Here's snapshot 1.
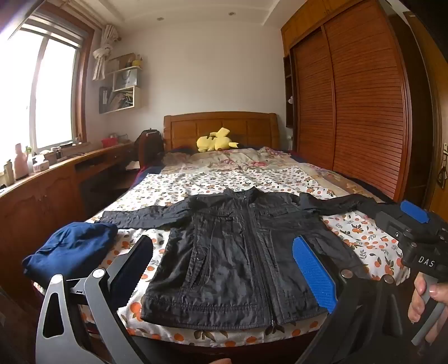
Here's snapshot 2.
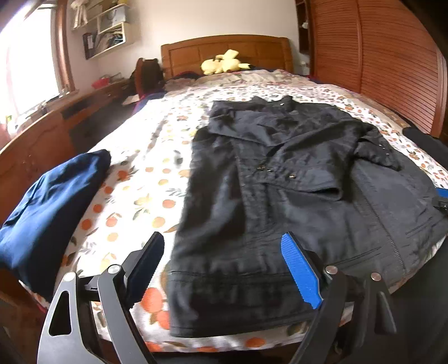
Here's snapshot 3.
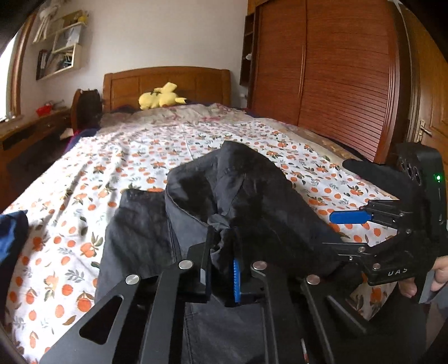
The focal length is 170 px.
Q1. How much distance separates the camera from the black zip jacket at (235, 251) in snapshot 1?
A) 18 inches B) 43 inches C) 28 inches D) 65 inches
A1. A

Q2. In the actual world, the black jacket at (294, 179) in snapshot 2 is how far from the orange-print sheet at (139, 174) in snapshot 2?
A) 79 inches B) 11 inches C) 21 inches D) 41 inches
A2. B

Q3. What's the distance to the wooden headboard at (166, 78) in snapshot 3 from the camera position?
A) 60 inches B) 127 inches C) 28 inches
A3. A

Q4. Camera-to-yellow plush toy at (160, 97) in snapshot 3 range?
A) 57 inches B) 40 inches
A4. A

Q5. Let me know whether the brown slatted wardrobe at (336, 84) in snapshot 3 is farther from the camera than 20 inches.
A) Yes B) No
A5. A

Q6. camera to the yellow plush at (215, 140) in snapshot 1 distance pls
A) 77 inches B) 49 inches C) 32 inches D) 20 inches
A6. A

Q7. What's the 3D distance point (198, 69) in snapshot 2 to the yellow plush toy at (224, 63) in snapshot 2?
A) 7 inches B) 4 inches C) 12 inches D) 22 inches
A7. C

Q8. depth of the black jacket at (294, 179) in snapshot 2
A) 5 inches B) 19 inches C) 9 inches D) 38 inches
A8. C

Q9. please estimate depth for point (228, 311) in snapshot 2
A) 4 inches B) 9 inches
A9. A

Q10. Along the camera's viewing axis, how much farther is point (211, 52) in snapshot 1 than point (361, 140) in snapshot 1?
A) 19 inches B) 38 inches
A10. B

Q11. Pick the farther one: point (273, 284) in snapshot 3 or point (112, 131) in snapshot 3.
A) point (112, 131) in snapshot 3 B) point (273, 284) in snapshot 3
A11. A

